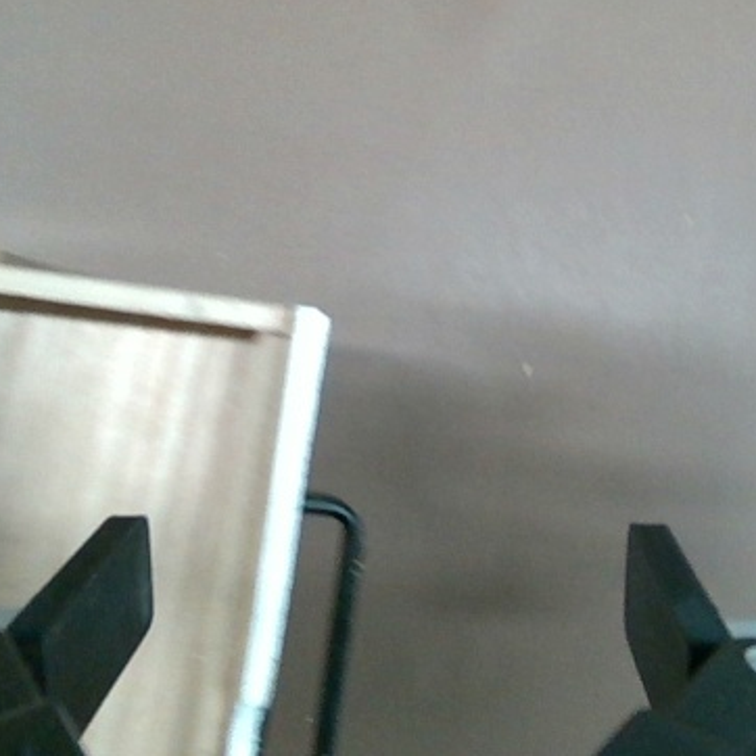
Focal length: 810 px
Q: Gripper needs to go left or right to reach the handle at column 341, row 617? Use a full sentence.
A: Relative to the end effector, the handle at column 341, row 617 falls on the left.
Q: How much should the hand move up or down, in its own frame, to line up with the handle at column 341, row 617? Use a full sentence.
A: The TCP, moving up or down in the gripper frame to center on the handle at column 341, row 617, needs to go 6.6 inches down.
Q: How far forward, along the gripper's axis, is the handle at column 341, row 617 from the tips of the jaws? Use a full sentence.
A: Only counting the approach direction, the handle at column 341, row 617 is forward of the fingertip plane by 11.2 inches.
